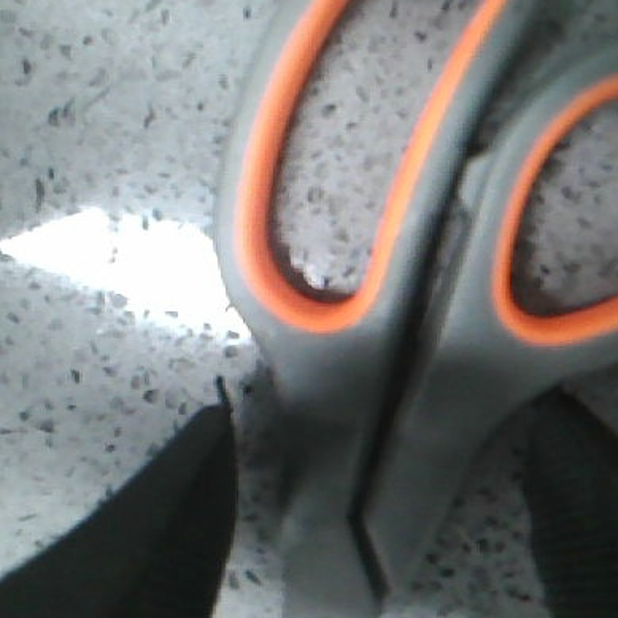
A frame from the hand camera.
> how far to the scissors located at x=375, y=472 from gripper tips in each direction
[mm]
left 2; down 5; forward 2
